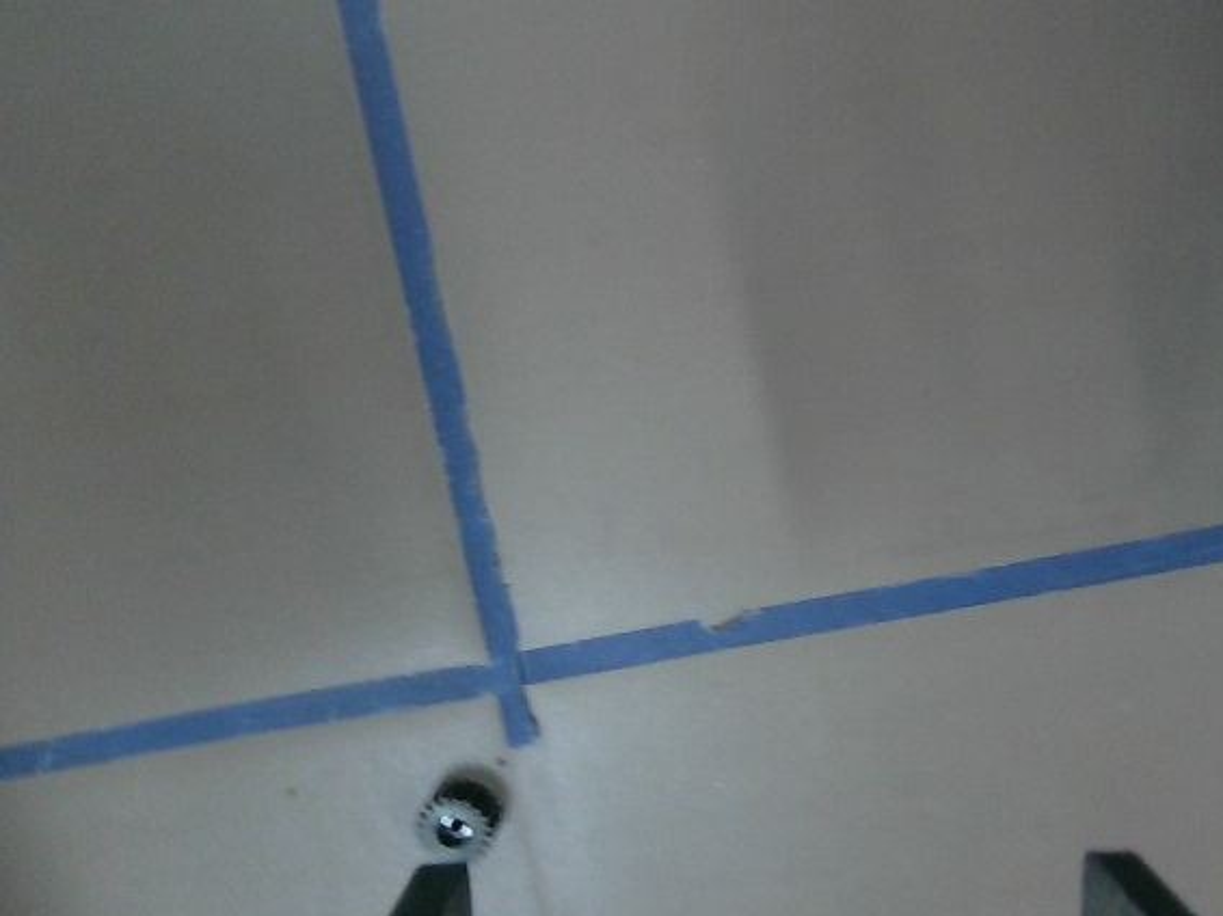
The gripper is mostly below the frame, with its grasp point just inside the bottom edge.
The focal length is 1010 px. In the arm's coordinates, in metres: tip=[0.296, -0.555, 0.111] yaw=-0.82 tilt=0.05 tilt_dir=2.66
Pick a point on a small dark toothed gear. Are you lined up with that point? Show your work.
Small dark toothed gear: pixel (459, 822)
Going straight down, the gripper lands at: (760, 672)
Error right in the image ≈ -0.087 m
Error up in the image ≈ -0.045 m
Image right, in the arm's axes = (cos(yaw), sin(yaw)) = (cos(-0.82), sin(-0.82)) = (0.682, -0.731)
Image up, in the arm's axes = (-sin(yaw), cos(yaw)) = (0.731, 0.682)
Move = error right × image right + error up × image up = -0.087 × (0.682, -0.731) + (-0.045) × (0.731, 0.682) = (-0.092, 0.033) m
New position = tip + move = (0.296, -0.555) + (-0.092, 0.033) = (0.204, -0.522) m
Length of the move = √((-0.092)² + 0.033²) = 0.098 m
Lined up (within 0.02 m)? 0.098 ≥ 0.02, so no
